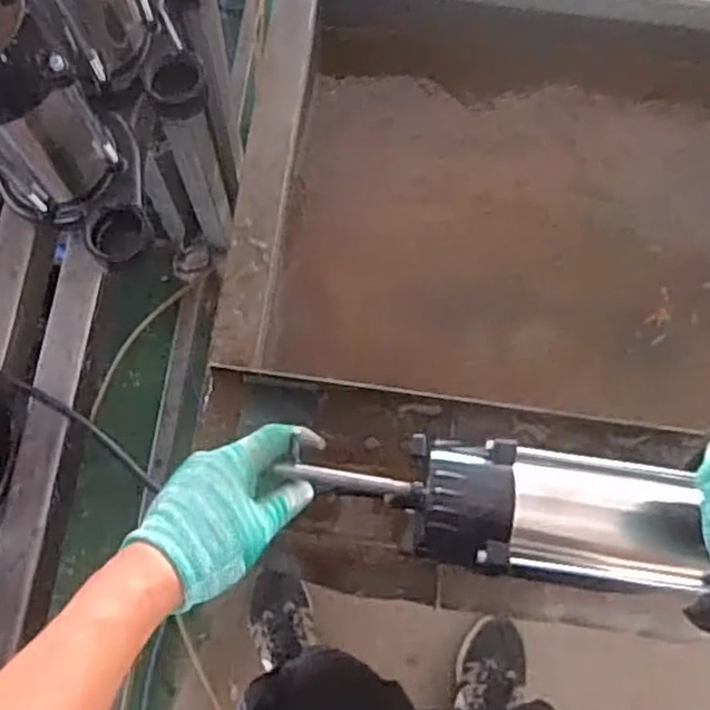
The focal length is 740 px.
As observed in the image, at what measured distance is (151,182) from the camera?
1.094 meters

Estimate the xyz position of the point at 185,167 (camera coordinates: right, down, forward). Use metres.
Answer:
(-0.223, -0.247, 0.942)

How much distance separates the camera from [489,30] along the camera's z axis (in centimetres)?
80.5

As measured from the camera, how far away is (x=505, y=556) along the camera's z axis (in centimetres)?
50.9

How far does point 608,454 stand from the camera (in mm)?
621

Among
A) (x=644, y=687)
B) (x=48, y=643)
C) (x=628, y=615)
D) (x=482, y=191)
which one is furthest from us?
(x=644, y=687)

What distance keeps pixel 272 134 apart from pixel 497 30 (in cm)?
32.0

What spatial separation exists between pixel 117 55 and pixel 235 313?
0.250 metres

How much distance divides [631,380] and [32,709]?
26.16 inches

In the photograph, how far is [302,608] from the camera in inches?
50.11

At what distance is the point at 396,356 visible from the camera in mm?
782

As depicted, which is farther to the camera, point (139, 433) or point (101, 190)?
point (139, 433)

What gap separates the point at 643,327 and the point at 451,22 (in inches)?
15.53

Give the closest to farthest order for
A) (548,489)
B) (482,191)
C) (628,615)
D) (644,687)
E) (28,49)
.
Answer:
(28,49), (548,489), (628,615), (482,191), (644,687)

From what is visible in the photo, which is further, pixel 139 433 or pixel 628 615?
pixel 139 433

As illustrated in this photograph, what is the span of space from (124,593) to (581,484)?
0.308 meters

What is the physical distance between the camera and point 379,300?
777mm

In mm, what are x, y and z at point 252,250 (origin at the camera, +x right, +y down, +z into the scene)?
(-89, -91, 633)

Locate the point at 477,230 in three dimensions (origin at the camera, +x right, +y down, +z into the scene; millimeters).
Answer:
(131, -136, 801)

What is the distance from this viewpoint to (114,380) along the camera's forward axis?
1.313m

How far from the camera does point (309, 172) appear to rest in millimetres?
743

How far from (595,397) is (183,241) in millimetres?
692

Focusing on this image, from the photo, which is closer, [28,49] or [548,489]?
[28,49]
